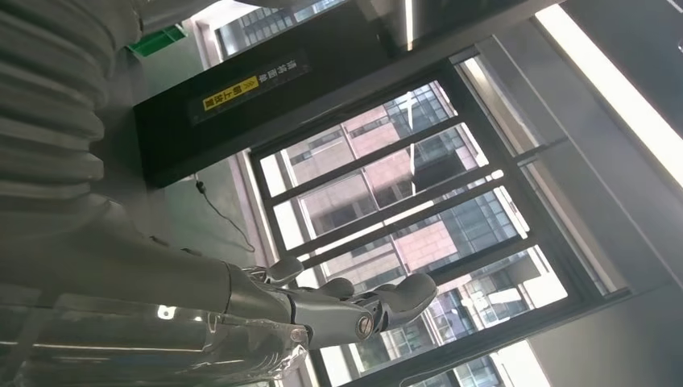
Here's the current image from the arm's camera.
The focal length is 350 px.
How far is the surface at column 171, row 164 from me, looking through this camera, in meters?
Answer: 0.436 m
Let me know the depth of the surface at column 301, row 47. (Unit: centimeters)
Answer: 44.7 cm
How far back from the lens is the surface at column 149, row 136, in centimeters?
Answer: 45.3 cm
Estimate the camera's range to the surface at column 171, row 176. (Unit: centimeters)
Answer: 44.4 cm
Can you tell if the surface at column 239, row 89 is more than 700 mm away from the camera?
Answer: no
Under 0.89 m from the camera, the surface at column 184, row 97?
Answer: yes
